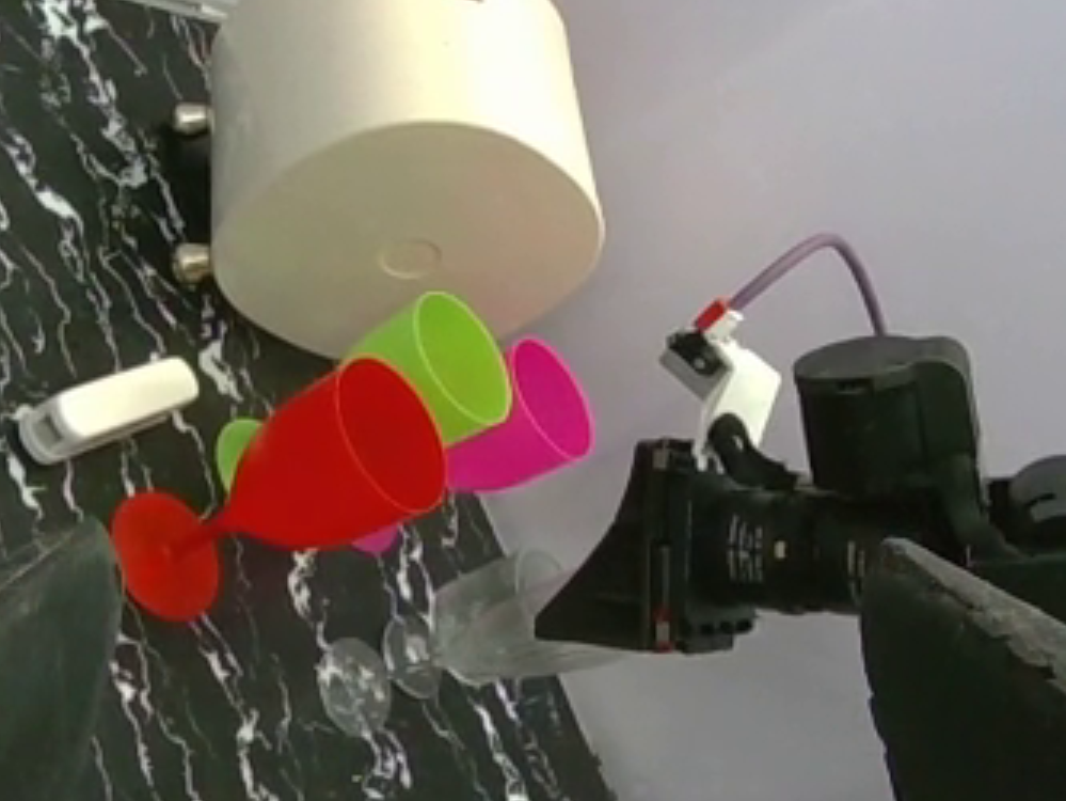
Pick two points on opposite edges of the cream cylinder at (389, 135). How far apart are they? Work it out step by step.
Actual size ≈ 22.4 cm
Endpoints: (213, 155), (578, 114)
Size in pixels = √((578 - 213)² + (155 - 114)²) = 367 px
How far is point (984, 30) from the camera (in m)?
0.823
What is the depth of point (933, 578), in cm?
12.3
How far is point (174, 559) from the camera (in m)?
0.685
